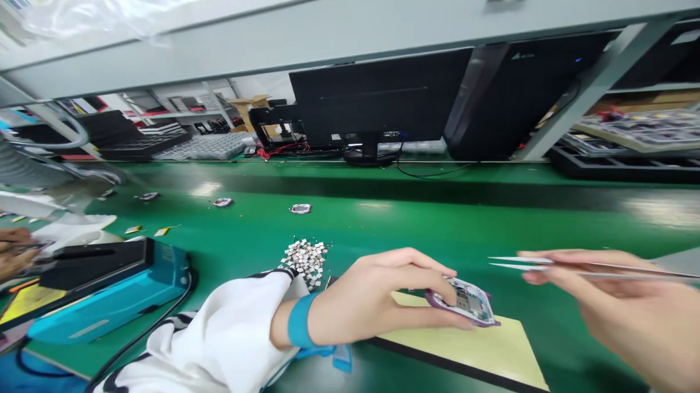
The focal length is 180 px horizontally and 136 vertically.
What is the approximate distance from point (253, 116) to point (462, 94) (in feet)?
2.297

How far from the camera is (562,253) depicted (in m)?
0.170

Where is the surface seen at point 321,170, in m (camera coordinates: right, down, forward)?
(-0.115, -0.133, 0.691)

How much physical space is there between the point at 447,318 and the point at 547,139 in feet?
2.309

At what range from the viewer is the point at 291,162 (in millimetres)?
684

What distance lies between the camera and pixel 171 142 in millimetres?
920

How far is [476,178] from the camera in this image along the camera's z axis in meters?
0.552

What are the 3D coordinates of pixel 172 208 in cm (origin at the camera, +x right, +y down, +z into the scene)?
(-55.0, 5.1, 50.0)

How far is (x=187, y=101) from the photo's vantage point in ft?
7.567

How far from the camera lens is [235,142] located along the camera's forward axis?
81.3 cm

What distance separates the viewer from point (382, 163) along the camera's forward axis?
636 millimetres

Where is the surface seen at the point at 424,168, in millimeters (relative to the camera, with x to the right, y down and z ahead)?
(234, -117, 596)

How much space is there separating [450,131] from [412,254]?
0.678 meters

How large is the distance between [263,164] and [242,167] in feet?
0.417

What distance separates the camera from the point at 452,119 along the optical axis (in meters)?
0.636

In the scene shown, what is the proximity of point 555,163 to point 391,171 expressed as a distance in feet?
1.531

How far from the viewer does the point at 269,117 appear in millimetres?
642
